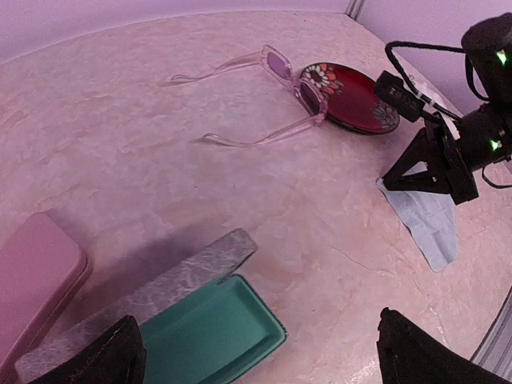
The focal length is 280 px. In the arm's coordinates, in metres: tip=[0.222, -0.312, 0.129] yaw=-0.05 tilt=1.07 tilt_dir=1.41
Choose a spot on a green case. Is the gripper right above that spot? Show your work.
Green case: pixel (216, 334)
Spot straight below the gripper: (227, 348)
Offset right in the image ≈ -0.009 m
Offset up in the image ≈ 0.011 m
Image right, in the arm's axes = (cos(yaw), sin(yaw)) = (cos(-0.05), sin(-0.05)) = (0.999, -0.050)
Image up, in the arm's axes = (-sin(yaw), cos(yaw)) = (0.050, 0.999)
Move = offset right × image right + offset up × image up = -0.009 × (0.999, -0.050) + 0.011 × (0.050, 0.999) = (-0.008, 0.011) m
Goal = tip + move = (0.222, -0.312) + (-0.008, 0.011) = (0.214, -0.301) m
Length of the move = √((-0.008)² + 0.011²) = 0.014 m
Lined up (within 0.02 m)? 0.014 < 0.02, so yes
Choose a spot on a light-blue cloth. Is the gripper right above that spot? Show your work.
Light-blue cloth: pixel (427, 214)
Spot straight below the gripper: (227, 348)
Offset right in the image ≈ 0.237 m
Offset up in the image ≈ 0.136 m
Image right, in the arm's axes = (cos(yaw), sin(yaw)) = (cos(-0.05), sin(-0.05)) = (0.999, -0.050)
Image up, in the arm's axes = (-sin(yaw), cos(yaw)) = (0.050, 0.999)
Move = offset right × image right + offset up × image up = 0.237 × (0.999, -0.050) + 0.136 × (0.050, 0.999) = (0.244, 0.124) m
Goal = tip + move = (0.222, -0.312) + (0.244, 0.124) = (0.466, -0.188) m
Length of the move = √(0.244² + 0.124²) = 0.274 m
Lined up (within 0.02 m)? 0.274 ≥ 0.02, so no
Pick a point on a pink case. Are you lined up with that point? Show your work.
Pink case: pixel (45, 267)
Spot straight below the gripper: (227, 348)
Offset right in the image ≈ -0.143 m
Offset up in the image ≈ 0.037 m
Image right, in the arm's axes = (cos(yaw), sin(yaw)) = (cos(-0.05), sin(-0.05)) = (0.999, -0.050)
Image up, in the arm's axes = (-sin(yaw), cos(yaw)) = (0.050, 0.999)
Move = offset right × image right + offset up × image up = -0.143 × (0.999, -0.050) + 0.037 × (0.050, 0.999) = (-0.141, 0.044) m
Goal = tip + move = (0.222, -0.312) + (-0.141, 0.044) = (0.081, -0.268) m
Length of the move = √((-0.141)² + 0.044²) = 0.148 m
Lined up (within 0.02 m)? 0.148 ≥ 0.02, so no
